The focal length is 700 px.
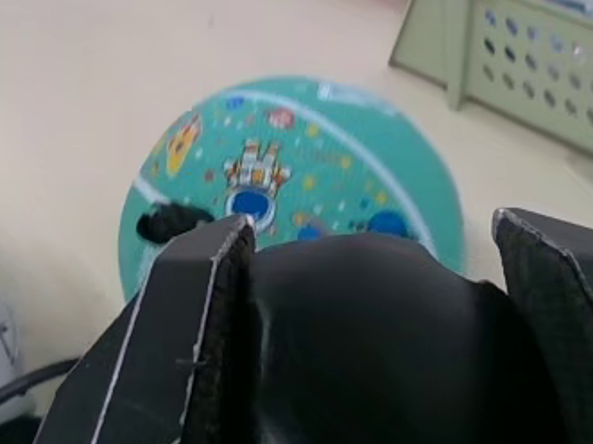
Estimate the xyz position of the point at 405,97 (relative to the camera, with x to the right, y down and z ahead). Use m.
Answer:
(0.092, -0.106, 0.587)

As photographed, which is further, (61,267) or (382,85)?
(382,85)

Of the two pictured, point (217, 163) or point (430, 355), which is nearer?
point (430, 355)

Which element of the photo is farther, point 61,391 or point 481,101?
point 481,101

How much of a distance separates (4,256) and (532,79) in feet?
1.306

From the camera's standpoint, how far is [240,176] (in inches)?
11.41

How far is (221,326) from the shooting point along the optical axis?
72mm

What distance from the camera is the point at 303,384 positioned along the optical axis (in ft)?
0.232

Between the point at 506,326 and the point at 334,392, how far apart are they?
0.024 m

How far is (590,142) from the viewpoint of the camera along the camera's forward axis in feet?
1.733

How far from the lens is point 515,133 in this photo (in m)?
0.564

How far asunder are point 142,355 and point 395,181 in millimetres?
238

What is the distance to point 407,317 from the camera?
77 millimetres

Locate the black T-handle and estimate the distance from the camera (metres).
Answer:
(362, 400), 0.070 metres

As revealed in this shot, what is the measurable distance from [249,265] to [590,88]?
1.607 feet

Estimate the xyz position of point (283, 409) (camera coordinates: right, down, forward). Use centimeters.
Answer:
(-0.1, 1.8, 7.0)

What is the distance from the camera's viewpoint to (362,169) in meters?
0.291

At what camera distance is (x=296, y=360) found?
72 mm
